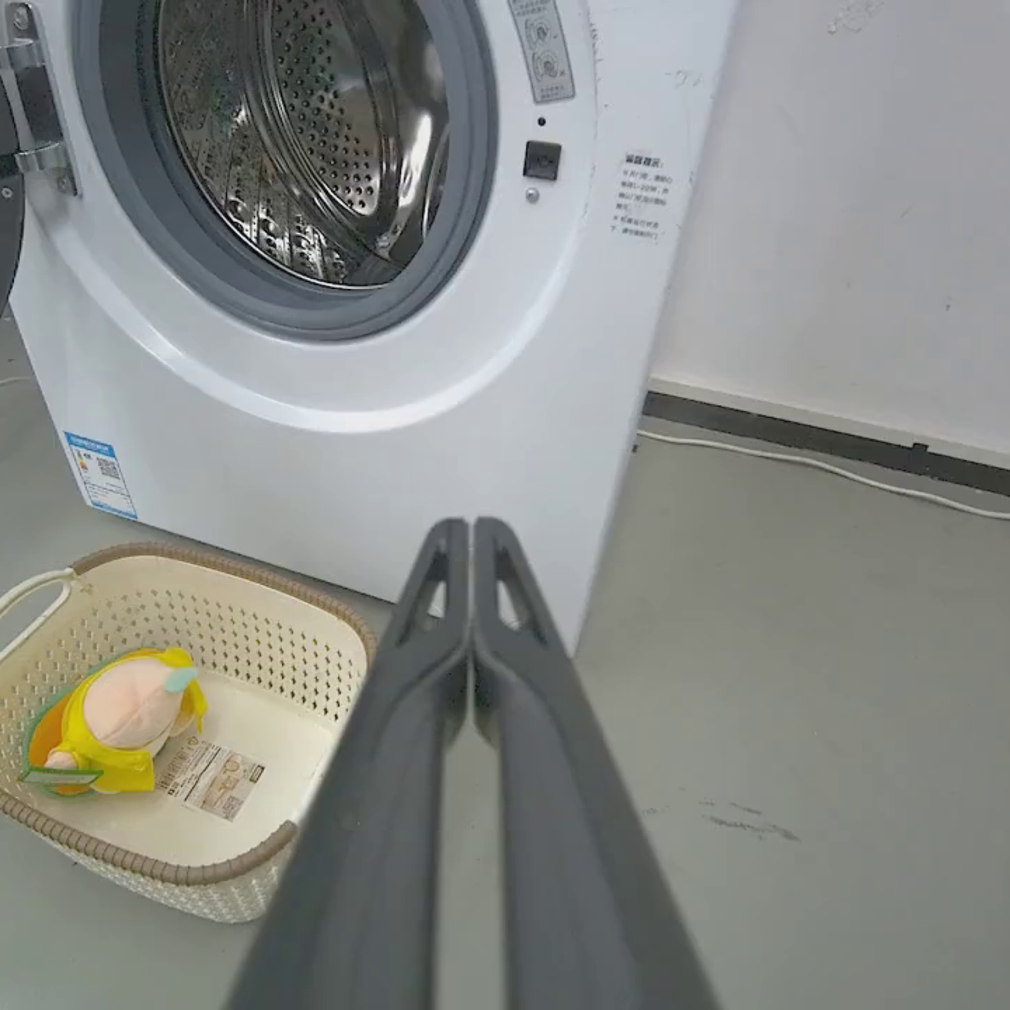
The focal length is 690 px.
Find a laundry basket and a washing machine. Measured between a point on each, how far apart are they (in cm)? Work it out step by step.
Laundry basket: at (279, 643), depth ≈ 63.2 cm
Washing machine: at (323, 205), depth ≈ 87.5 cm
Gap across the image ≈ 50.5 cm
Depth gap = 87.5 − 63.2 = 24.3 cm
Distance = √(gap across the image² + depth gap²) = √(50.5² + 24.3²) = 56.0 cm
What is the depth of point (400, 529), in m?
0.67
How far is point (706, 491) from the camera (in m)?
0.98
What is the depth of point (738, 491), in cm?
98.1
